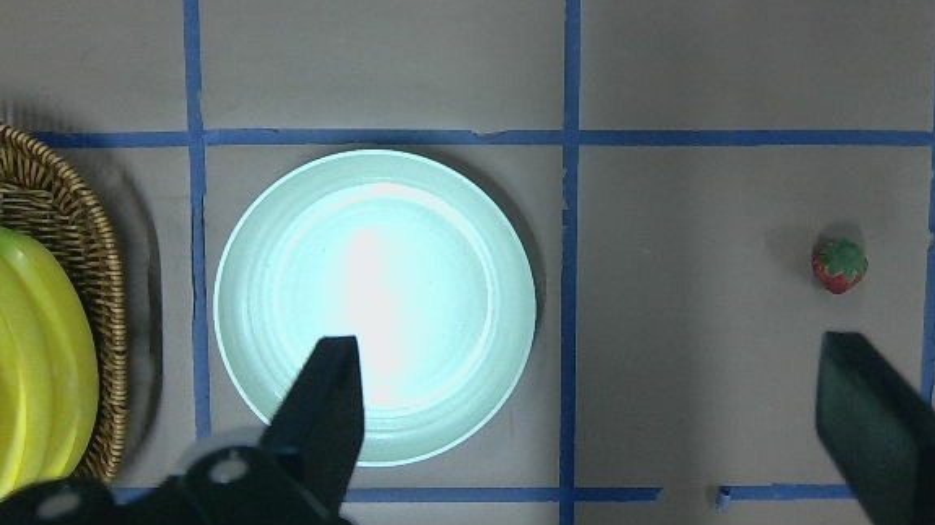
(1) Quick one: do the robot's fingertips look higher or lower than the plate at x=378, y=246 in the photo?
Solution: The robot's fingertips are lower in the photo.
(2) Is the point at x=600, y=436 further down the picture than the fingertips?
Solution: Yes.
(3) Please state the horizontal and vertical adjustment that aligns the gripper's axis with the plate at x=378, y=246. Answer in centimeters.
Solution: Move 11.7 centimeters to the left and 7.3 centimeters down.
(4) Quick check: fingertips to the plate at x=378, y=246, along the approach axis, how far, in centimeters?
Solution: Still 31.2 centimeters.
